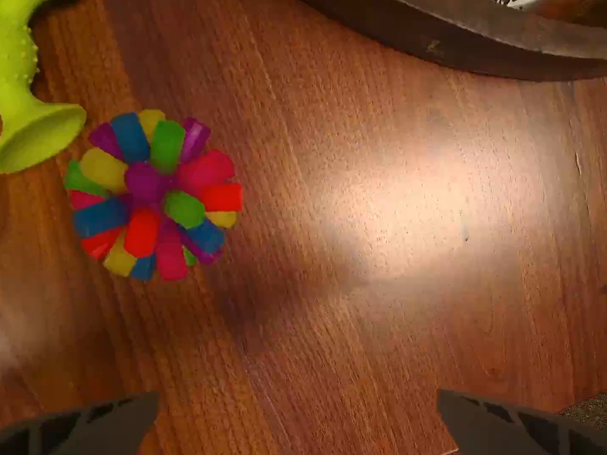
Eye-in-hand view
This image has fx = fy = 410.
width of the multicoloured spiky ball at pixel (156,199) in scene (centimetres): 6.4
